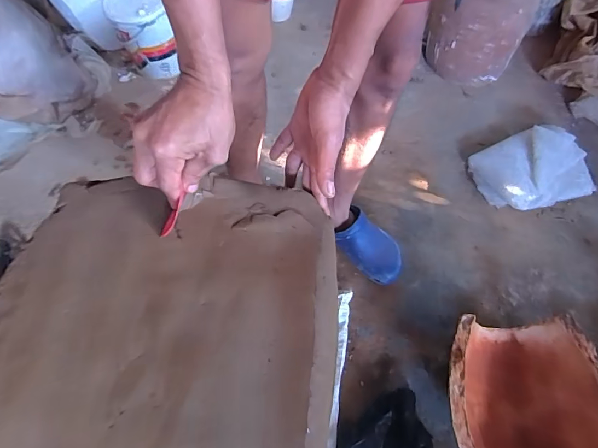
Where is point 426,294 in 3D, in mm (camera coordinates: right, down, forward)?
(306, 169, 856)

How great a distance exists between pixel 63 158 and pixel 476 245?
1.159 metres

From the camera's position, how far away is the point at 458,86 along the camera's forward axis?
1.196 meters

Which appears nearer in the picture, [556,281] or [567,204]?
[556,281]

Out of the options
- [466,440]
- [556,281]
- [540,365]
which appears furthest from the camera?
[556,281]

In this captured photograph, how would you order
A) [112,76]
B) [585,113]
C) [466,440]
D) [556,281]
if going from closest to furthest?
[466,440], [556,281], [585,113], [112,76]

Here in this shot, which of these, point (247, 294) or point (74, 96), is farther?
point (74, 96)

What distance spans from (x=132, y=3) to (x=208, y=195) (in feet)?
3.110

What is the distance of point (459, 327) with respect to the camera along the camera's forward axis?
0.690 meters

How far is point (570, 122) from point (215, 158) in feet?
3.785

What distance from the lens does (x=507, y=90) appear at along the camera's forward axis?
46.56 inches

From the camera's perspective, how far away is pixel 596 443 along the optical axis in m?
0.571

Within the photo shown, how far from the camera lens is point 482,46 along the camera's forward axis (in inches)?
42.46

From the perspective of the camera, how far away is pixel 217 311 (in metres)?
0.398

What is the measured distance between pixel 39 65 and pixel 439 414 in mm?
1334

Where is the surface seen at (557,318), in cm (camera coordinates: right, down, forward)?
(51.6, 18.9, 68.2)

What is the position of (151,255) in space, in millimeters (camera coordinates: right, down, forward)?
(-157, 36, 435)

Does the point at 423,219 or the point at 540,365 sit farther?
the point at 423,219

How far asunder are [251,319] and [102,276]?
16.5 centimetres

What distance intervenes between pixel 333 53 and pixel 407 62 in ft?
0.581

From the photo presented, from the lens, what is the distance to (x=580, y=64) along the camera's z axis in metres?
1.089

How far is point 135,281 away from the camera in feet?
1.370

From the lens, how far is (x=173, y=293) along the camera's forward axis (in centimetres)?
41.3
